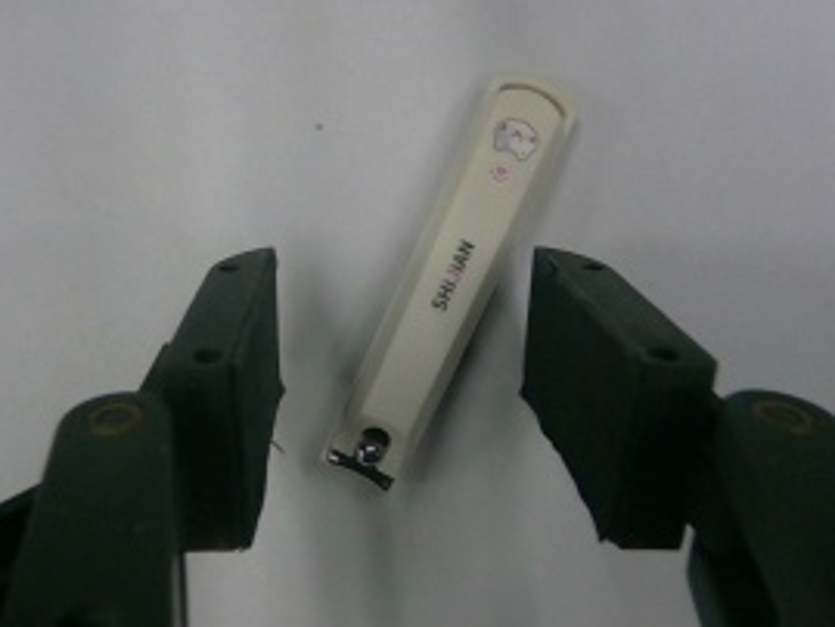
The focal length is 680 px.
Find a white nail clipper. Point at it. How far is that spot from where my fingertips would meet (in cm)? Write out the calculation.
Where the fingertips would meet: pixel (408, 300), depth ≈ 11.4 cm
White nail clipper: pixel (504, 166), depth ≈ 10.5 cm
Forward = object depth - fingertip depth = 10.5 - 11.4 = -0.9 cm
Right of the fingertips ≈ 1.4 cm
Down from the fingertips ≈ -2.1 cm
Total distance = sqrt(forward^2 + right^2 + down^2) = sqrt((-0.9)^2 + 1.4^2 + (-2.1)^2) = 2.7 cm
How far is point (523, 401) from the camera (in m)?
0.112
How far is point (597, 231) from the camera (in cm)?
11.4
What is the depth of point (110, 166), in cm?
12.1
